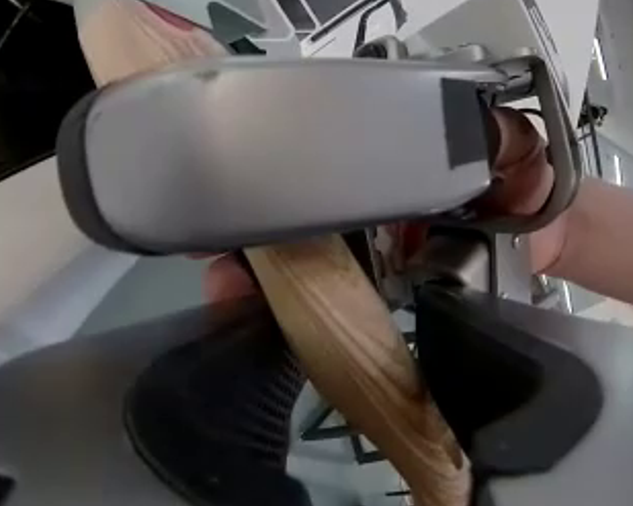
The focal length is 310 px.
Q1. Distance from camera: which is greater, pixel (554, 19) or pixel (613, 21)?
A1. pixel (613, 21)

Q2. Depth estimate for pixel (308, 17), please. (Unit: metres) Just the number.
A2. 1.39

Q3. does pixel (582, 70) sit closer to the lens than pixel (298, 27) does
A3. no

